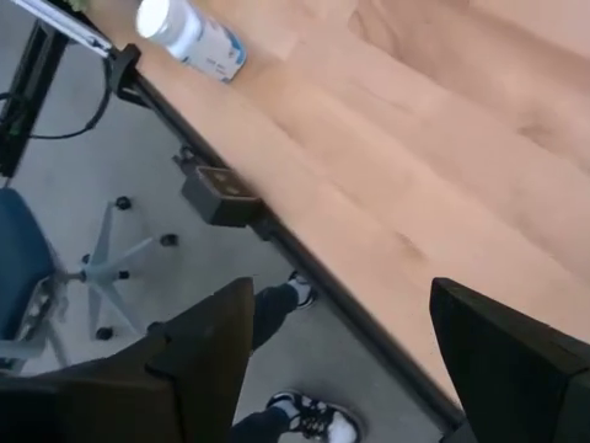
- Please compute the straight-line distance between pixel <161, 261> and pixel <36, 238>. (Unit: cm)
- 47.3 centimeters
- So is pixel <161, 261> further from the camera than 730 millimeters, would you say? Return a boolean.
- True
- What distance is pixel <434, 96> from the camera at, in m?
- 0.262 meters
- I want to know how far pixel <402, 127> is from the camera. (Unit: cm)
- 27.4 centimeters
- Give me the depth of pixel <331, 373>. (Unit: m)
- 1.176 meters
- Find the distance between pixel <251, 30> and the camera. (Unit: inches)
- 14.5 inches
